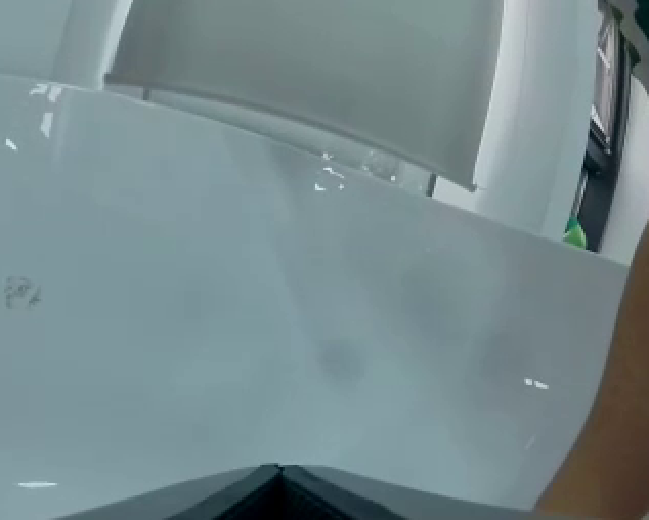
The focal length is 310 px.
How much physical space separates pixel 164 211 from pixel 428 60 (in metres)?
0.611

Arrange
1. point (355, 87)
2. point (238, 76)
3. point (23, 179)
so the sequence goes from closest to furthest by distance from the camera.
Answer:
point (23, 179) < point (238, 76) < point (355, 87)

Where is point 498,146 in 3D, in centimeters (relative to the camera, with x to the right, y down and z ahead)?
(38.5, -25.9, 66.0)

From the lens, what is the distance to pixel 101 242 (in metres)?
0.241

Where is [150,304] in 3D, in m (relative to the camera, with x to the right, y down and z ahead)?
(-0.161, 0.037, 0.258)

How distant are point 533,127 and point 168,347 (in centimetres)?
75.3

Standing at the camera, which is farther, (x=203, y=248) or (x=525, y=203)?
(x=525, y=203)

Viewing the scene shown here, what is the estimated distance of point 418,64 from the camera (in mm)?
591

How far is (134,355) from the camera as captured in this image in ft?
0.824

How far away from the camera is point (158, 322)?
0.261m

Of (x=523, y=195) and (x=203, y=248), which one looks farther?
(x=523, y=195)

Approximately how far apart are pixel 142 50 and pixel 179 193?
36.0 cm

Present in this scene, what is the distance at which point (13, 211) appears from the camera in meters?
0.209

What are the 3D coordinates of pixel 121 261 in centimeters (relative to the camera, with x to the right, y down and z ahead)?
(-18.3, -0.5, 24.8)

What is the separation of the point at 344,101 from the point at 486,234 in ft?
1.201

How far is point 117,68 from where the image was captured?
409 mm

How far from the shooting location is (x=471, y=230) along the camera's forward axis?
1.066ft

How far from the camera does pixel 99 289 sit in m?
0.241

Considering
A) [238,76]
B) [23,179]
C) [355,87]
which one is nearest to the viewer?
[23,179]

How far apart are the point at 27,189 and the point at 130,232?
0.113 meters

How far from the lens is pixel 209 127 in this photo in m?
0.267

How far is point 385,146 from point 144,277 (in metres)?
0.496

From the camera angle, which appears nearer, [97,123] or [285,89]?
[97,123]
